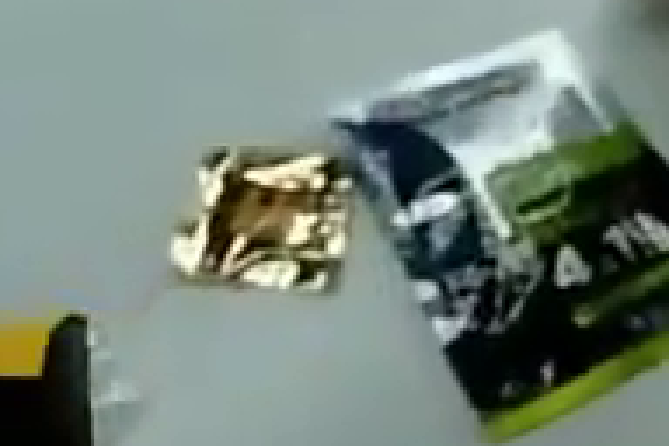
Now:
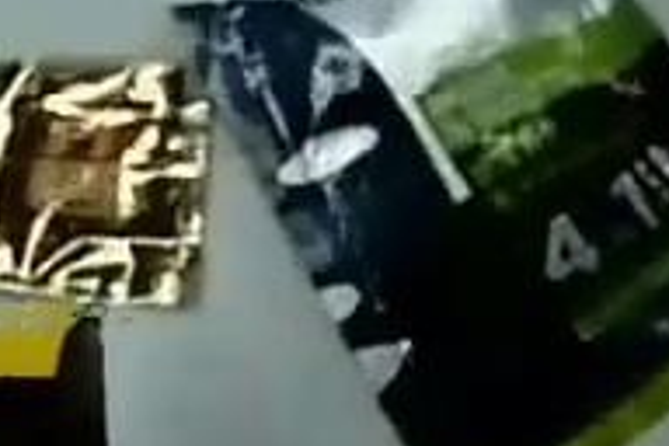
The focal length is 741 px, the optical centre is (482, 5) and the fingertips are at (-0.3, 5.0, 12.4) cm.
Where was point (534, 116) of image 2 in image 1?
[558, 191]
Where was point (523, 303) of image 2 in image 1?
[540, 299]
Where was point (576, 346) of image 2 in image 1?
[574, 328]
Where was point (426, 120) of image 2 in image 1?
[489, 191]
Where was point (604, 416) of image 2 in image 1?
[591, 370]
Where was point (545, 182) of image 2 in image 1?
[562, 230]
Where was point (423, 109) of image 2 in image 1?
[487, 185]
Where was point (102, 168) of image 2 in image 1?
[280, 213]
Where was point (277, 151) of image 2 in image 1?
[393, 206]
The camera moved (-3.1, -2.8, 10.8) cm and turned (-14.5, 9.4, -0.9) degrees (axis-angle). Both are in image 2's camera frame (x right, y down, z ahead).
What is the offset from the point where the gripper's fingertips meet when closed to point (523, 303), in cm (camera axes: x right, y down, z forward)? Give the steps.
In image 1: (540, 299)
Lens distortion: large, but it has little effect on this depth
Corrected for the turn = (540, 299) rotated by (14.5, -9.4, 0.9) degrees = (415, 98)
Parallax in y = 98 - 303 = -205 px
Pixels from centre = 98 - 5 = 93 px
Depth = (focal length * move down - pixels from centre * move ahead) / parallax = (741 * (-2.8) - 93 * 10.8) / (-205) = (-2074.8 - 1004.4) / (-205) = -3079.2 / (-205) = 15.0 cm
Right of the camera ≈ 0.9 cm
Down from the camera ≈ 6.4 cm
From the fingertips = (right, down, depth) - fingertips = (0.9, 6.4, 15.0) - (-0.3, 5.0, 12.4) = (1.2, 1.4, 2.6) cm
Is that point where the fingertips would close? no
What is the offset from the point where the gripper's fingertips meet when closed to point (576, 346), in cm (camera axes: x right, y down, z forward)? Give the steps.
In image 1: (574, 328)
Lens distortion: large, but it has little effect on this depth
Corrected for the turn = (574, 328) rotated by (14.5, -9.4, 0.9) degrees = (446, 122)
Parallax in y = 122 - 346 = -224 px
Pixels from centre = 122 - 5 = 117 px
Depth = (focal length * move down - pixels from centre * move ahead) / parallax = (741 * (-2.8) - 117 * 10.8) / (-224) = (-2074.8 - 1263.6) / (-224) = -3338.4 / (-224) = 14.9 cm
Right of the camera ≈ 2.1 cm
Down from the camera ≈ 7.5 cm
From the fingertips = (right, down, depth) - fingertips = (2.1, 7.5, 14.9) - (-0.3, 5.0, 12.4) = (2.4, 2.5, 2.5) cm
Is that point where the fingertips would close? no
